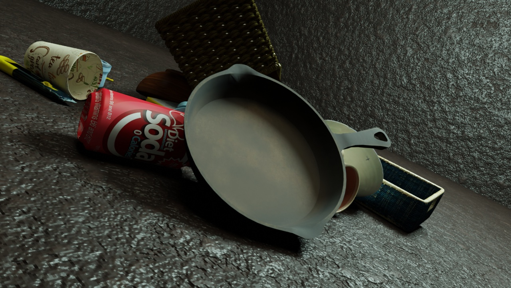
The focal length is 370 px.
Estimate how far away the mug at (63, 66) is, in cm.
62.6
